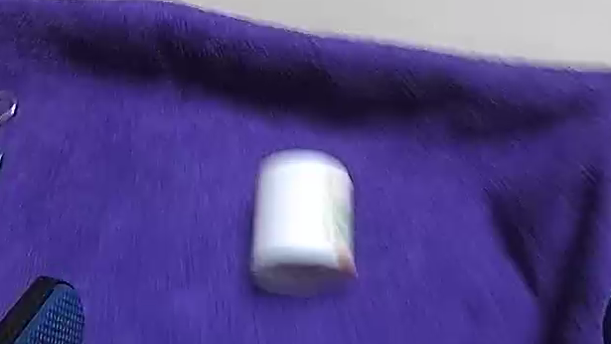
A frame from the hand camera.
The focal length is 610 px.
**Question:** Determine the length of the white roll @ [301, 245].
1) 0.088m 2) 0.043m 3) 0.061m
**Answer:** 2

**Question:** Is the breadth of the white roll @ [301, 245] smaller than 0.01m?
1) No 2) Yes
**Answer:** 1

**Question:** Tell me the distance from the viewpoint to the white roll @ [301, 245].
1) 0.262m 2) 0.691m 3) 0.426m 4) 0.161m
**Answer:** 4

